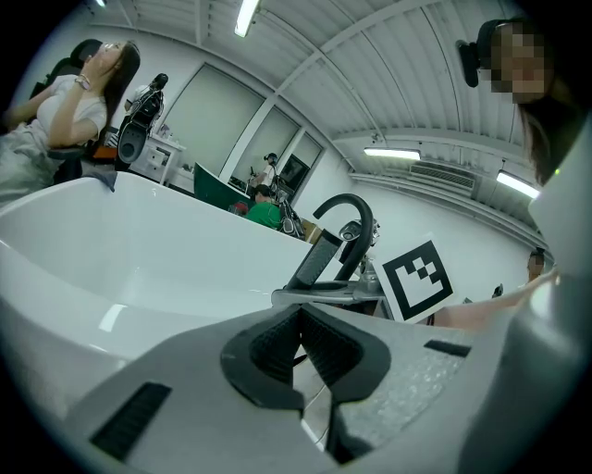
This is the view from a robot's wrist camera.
Seen from the camera, the point at column 226, row 156 lies at a depth of 8.4 ft.
Relative to the camera, the point at column 272, row 213 sits at a depth of 4.8 ft.
Measured point to point, the point at column 215, row 194 and the point at column 226, row 156 are 3.7 ft apart.
The camera is separated from the point at column 370, row 126 by 7.0 ft.
Of the two, the point at column 384, row 208 and the point at column 215, row 194, the one nearest the camera is the point at column 215, row 194.
The depth of the point at column 334, row 191 is 13.0 ft.
The depth of the point at column 314, row 194 is 12.2 ft.
